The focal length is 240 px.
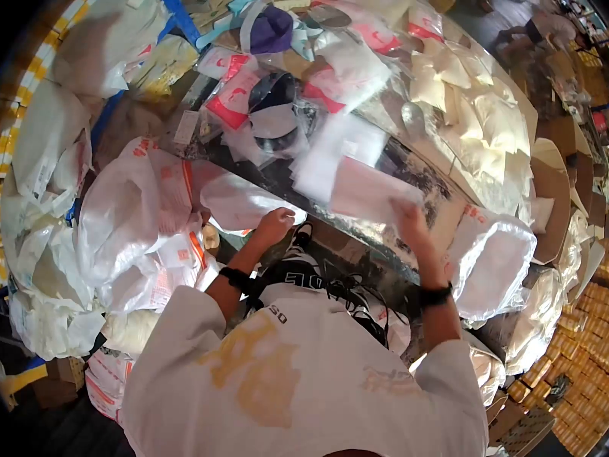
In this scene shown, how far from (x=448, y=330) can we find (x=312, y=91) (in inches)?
30.61

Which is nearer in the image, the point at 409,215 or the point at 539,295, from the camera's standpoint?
the point at 409,215

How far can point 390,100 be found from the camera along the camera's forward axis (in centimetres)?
70.2

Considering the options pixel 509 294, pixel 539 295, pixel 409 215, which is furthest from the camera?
pixel 539 295

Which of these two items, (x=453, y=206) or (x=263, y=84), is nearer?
(x=263, y=84)

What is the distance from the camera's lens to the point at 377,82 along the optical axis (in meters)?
0.664

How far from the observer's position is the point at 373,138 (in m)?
0.715

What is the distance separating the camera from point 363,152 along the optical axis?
0.732 metres

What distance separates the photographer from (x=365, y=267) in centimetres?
149.2

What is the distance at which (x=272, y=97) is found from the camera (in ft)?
2.204

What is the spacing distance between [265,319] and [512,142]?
106.9cm

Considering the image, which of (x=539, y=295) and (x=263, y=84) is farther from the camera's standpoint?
(x=539, y=295)

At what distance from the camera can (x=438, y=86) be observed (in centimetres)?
63.5

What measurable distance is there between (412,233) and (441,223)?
45.1 centimetres

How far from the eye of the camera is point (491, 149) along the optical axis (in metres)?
0.649

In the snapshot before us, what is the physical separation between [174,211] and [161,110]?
1.370 ft

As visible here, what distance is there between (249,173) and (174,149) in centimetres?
31.4

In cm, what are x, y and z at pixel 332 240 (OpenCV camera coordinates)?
(17.7, 7.8, 148.8)

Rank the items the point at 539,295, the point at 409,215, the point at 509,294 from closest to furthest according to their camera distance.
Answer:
the point at 409,215, the point at 509,294, the point at 539,295

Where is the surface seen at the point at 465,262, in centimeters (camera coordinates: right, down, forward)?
(51.0, 10.7, 61.1)

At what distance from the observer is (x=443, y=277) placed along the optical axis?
0.402 meters

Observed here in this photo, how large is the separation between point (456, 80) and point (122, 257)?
1275mm

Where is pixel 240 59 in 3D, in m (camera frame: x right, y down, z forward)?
(-0.245, -0.616, 0.671)
